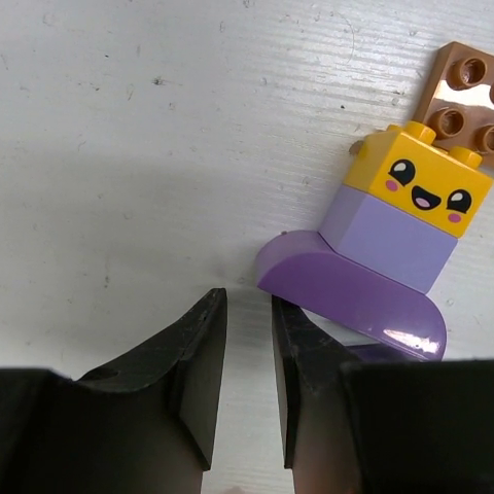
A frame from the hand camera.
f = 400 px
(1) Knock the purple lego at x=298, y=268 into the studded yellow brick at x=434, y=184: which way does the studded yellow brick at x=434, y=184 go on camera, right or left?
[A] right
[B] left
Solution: [A] right
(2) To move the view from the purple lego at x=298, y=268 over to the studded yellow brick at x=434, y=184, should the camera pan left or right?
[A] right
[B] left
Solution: [A] right
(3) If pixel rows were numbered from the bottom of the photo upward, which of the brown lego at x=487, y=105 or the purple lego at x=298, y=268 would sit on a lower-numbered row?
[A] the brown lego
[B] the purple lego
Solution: [B] the purple lego
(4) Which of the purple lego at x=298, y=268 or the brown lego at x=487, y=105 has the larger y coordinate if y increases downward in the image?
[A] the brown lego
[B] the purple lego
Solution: [B] the purple lego
